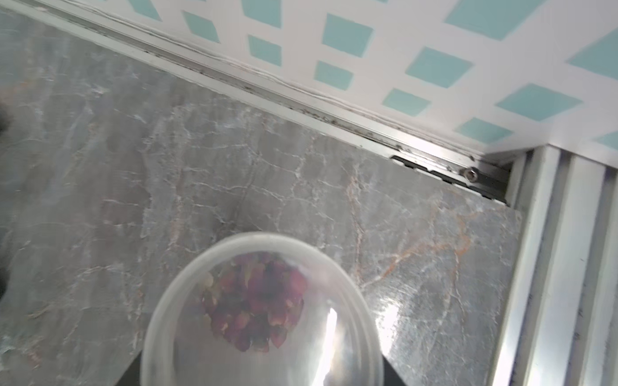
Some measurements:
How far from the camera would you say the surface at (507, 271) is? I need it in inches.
8.8 in.
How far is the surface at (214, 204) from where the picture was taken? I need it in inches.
8.3 in.
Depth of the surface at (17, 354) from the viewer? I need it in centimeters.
17.7 cm.
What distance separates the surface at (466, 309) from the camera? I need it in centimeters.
21.7 cm.
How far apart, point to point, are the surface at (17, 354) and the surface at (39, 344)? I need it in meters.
0.016 m.
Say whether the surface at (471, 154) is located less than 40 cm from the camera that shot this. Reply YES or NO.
YES.
